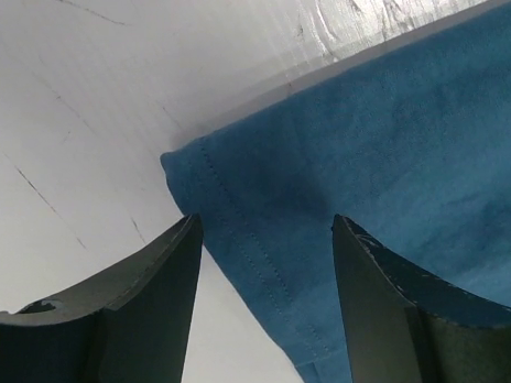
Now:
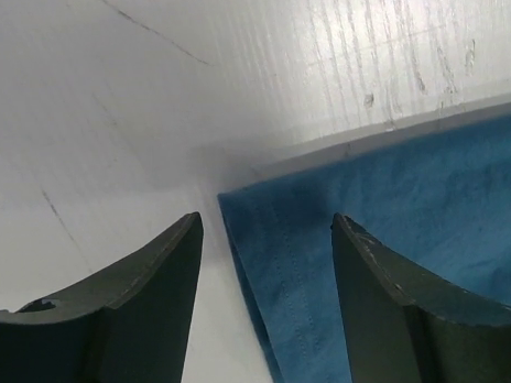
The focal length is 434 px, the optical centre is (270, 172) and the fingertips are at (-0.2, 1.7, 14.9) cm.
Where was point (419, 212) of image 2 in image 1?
[366, 147]
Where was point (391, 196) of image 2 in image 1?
[329, 133]
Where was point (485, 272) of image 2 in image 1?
[473, 208]
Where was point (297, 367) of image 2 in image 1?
[273, 319]
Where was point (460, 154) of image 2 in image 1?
[402, 76]
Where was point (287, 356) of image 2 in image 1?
[260, 308]
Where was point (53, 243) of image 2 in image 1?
[40, 216]
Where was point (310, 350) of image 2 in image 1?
[281, 301]
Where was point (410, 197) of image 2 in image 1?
[351, 131]
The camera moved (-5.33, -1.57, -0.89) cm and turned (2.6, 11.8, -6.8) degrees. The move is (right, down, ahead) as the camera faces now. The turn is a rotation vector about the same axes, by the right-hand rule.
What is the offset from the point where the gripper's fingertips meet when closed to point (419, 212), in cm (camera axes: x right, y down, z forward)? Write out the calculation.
In image 1: (366, 147)
Lens distortion: small
With the camera's turn undone = (366, 147) rotated by (-2.6, -11.8, 6.8) degrees = (276, 173)
Parallax in x = 276 - 419 = -143 px
Pixels from centre = 276 - 270 = 6 px
Depth = (focal length * move right - pixels from centre * move ahead) / parallax = (434 * (-5.33) - 6 * (-0.89)) / (-143) = (-2313.22 - (-5.34)) / (-143) = -2307.88 / (-143) = 16.1 cm
Right of the camera = (x - centre x) * depth / focal length = (419 - 270) * 16.1 / 434 = 5.5 cm
Down from the camera = (y - centre y) * depth / focal length = (212 - 172) * 16.1 / 434 = 1.5 cm
Offset = (right, down, depth) - fingertips = (5.5, 1.5, 16.1) - (-0.2, 1.7, 14.9) = (5.7, -0.2, 1.2) cm
Would closing now pinch that exact spot? no
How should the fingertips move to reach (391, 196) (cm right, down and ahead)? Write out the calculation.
In image 1: (329, 133)
Lens distortion: small
With the camera's turn undone = (329, 133) rotated by (-2.6, -11.8, 6.8) degrees = (242, 155)
Parallax in x = 242 - 391 = -149 px
Pixels from centre = 242 - 270 = -28 px
Depth = (focal length * move right - pixels from centre * move ahead) / parallax = (434 * (-5.33) - (-28) * (-0.89)) / (-149) = (-2313.22 - 24.92) / (-149) = -2338.14 / (-149) = 15.7 cm
Right of the camera = (x - centre x) * depth / focal length = (391 - 270) * 15.7 / 434 = 4.4 cm
Down from the camera = (y - centre y) * depth / focal length = (196 - 172) * 15.7 / 434 = 0.9 cm
Offset = (right, down, depth) - fingertips = (4.4, 0.9, 15.7) - (-0.2, 1.7, 14.9) = (4.6, -0.8, 0.8) cm
Would closing now pinch that exact spot? maybe
